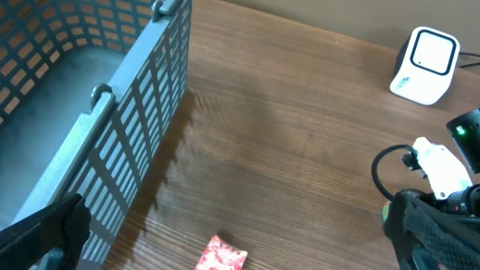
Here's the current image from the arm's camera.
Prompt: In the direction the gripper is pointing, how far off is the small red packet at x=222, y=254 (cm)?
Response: ~18.2 cm

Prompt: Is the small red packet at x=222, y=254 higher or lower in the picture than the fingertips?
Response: Lower

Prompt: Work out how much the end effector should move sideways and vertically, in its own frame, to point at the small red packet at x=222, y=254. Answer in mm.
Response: Left 21 mm / down 262 mm

